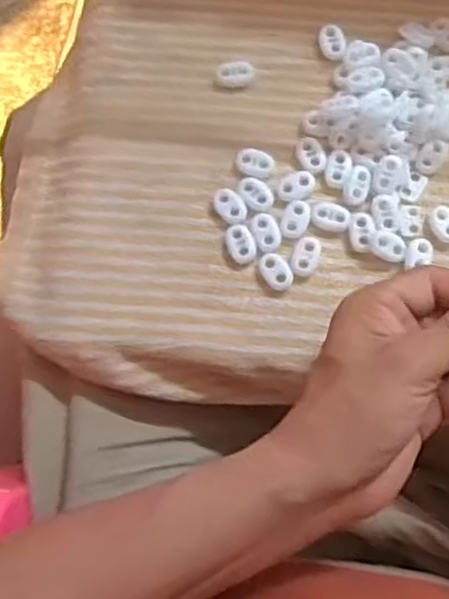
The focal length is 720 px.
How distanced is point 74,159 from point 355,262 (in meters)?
0.174

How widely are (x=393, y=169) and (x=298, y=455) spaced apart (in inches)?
6.84

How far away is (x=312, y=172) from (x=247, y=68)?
0.075 meters

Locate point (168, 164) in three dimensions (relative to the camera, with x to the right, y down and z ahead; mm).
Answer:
(-31, -78, 421)

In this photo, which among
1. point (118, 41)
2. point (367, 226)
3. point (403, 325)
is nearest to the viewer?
point (403, 325)

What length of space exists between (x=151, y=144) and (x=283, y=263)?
4.13 inches

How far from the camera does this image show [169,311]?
0.409 metres

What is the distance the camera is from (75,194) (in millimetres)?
424

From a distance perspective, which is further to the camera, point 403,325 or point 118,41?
point 118,41

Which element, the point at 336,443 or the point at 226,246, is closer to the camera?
the point at 336,443

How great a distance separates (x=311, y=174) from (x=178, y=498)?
0.191 metres

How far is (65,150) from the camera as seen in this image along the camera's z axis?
1.432 feet

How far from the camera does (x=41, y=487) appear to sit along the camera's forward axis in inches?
17.31

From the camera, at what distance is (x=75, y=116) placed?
443mm

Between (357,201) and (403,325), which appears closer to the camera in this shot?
(403,325)

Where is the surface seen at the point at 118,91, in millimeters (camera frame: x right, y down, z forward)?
(-61, -122, 431)

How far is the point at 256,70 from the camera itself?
1.386ft

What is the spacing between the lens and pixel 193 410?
0.439m

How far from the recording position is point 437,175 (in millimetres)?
398

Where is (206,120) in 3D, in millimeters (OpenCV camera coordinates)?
(-10, -104, 422)

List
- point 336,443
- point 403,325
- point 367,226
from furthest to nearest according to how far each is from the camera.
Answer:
1. point 367,226
2. point 403,325
3. point 336,443

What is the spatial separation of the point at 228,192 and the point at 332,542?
0.209 m

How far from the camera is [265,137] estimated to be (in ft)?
1.375
